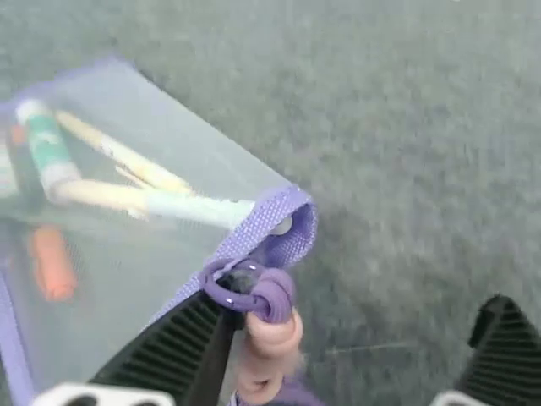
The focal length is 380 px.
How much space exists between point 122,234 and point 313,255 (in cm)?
10.3

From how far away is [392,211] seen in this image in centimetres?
23.6

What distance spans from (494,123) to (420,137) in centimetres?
6.0

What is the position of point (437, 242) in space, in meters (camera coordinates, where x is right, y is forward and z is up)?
(0.095, 0.228, -0.023)

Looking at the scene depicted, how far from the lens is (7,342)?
18.4cm

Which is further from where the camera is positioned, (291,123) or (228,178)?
(291,123)

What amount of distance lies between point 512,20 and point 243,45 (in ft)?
0.81

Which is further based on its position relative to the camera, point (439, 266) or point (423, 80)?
point (423, 80)

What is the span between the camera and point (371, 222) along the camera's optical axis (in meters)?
0.23

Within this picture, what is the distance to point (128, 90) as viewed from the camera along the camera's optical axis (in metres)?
0.27

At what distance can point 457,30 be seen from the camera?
334 millimetres

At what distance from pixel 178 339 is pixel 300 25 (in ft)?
0.98

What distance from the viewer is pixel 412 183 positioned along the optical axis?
248 millimetres

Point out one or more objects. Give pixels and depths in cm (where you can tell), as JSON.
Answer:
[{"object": "pink bead", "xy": [266, 338]}, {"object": "orange marker", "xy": [51, 262], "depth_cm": 18.1}]

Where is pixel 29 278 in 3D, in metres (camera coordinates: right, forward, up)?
(-0.120, 0.183, -0.036)

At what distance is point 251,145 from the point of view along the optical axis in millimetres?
256

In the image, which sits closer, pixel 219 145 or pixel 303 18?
pixel 219 145

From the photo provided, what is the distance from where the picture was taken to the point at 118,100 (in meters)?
0.27
